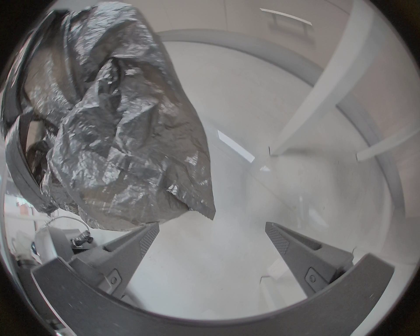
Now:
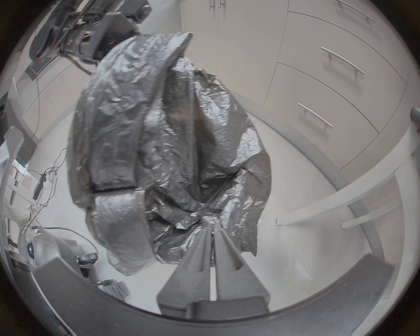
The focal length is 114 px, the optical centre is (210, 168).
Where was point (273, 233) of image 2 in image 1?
[267, 168]
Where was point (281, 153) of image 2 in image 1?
[263, 74]
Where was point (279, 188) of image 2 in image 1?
[266, 111]
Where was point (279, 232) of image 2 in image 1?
[275, 165]
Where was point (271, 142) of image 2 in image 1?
[248, 65]
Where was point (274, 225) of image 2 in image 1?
[267, 156]
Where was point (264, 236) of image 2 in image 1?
[255, 173]
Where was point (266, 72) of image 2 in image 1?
out of view
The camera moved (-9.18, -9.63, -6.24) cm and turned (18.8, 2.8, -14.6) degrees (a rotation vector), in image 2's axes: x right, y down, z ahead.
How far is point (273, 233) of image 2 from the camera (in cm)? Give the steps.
In image 1: (267, 168)
Lens distortion: too large to triangulate
Estimated depth ≈ 30.9 cm
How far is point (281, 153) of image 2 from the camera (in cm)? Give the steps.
In image 1: (263, 74)
Lens distortion: too large to triangulate
Estimated depth ≈ 48.0 cm
